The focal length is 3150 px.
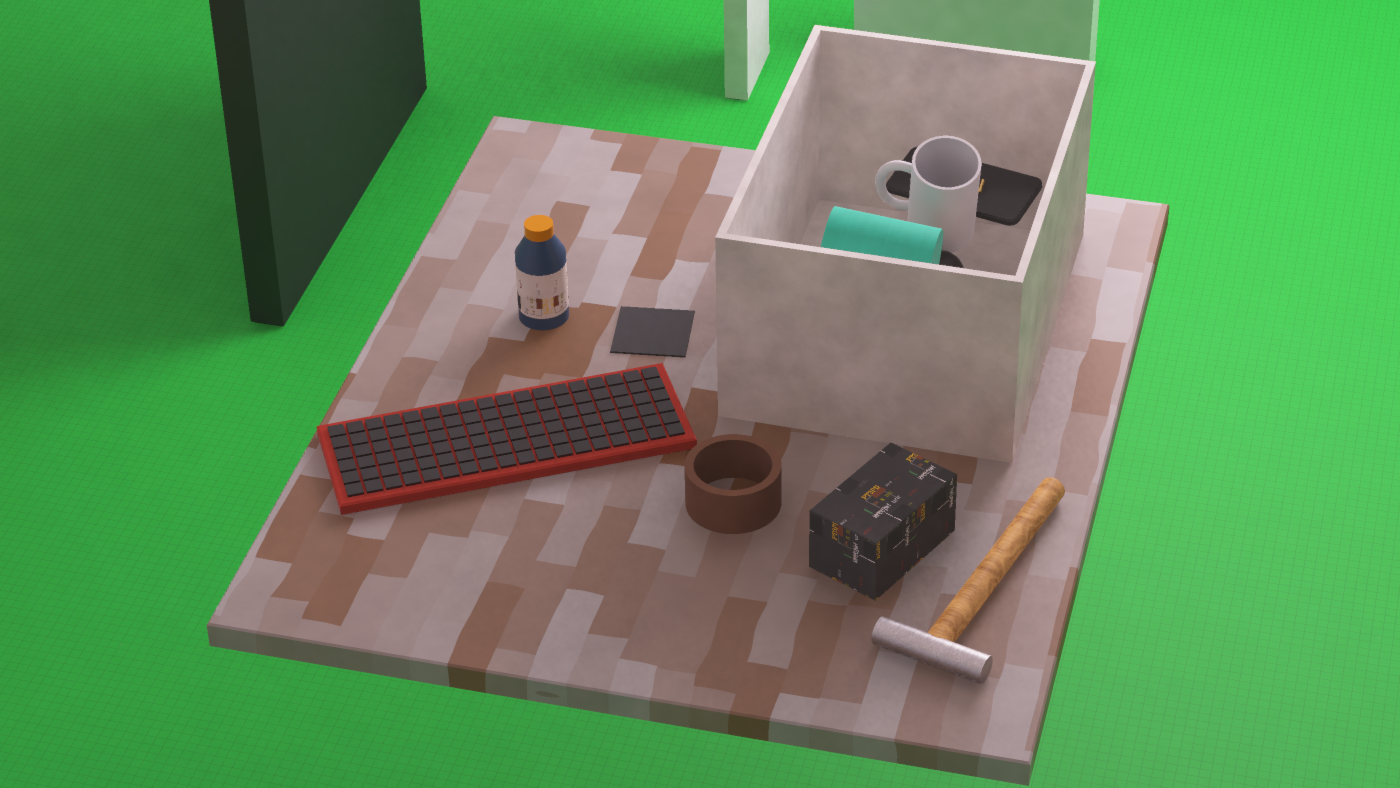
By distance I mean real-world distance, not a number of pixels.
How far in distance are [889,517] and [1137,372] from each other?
140.7 centimetres

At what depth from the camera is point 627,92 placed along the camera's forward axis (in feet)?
15.864

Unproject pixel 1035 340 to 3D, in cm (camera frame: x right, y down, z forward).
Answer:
(33.4, -5.3, 313.4)

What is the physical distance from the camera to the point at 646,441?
3.116 metres

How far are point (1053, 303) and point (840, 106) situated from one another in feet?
1.098

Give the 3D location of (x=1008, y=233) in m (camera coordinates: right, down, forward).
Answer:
(0.333, -0.173, 3.403)

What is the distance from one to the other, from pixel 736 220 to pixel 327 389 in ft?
4.330

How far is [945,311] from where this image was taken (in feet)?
9.880

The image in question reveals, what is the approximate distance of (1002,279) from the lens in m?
2.971

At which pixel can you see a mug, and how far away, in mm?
(939, 188), 3171 mm

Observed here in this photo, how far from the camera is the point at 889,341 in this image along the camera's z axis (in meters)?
3.052

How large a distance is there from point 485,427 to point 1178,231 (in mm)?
1674

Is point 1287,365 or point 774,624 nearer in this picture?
point 774,624

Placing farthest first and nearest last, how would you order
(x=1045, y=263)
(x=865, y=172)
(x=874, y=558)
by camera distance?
(x=865, y=172) > (x=1045, y=263) > (x=874, y=558)

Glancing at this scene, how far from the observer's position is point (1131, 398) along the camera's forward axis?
4.222 meters

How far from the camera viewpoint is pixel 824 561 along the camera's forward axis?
2.965 m

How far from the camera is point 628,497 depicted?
120.87 inches

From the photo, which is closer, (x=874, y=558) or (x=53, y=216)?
(x=874, y=558)

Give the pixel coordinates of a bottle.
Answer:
(541, 276)
